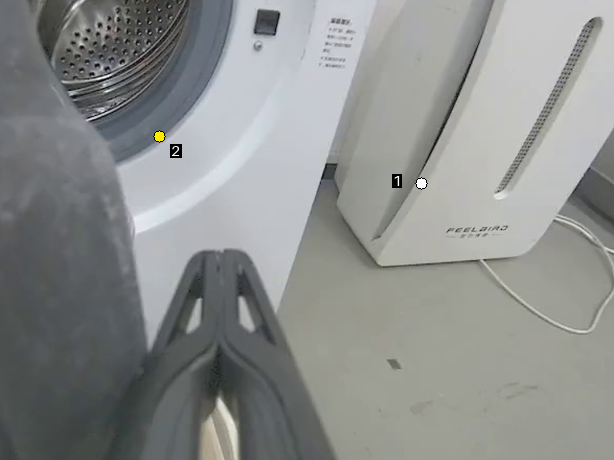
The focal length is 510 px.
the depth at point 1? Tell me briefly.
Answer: Roughly 0.910m.
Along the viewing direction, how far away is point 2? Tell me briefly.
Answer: 0.496m.
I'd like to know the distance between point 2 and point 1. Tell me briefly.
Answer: ~0.535m
